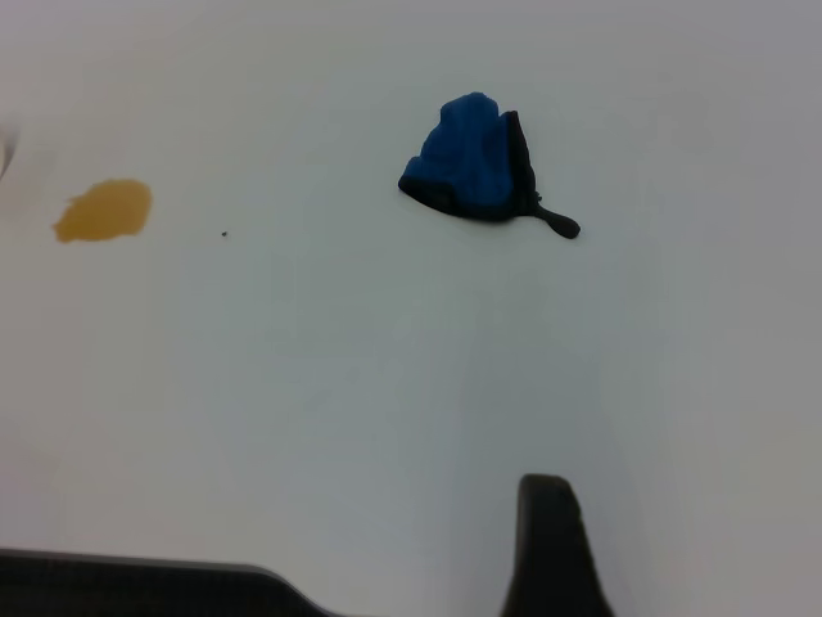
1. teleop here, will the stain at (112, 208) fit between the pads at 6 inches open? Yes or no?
Yes
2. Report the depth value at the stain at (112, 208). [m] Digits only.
0.613
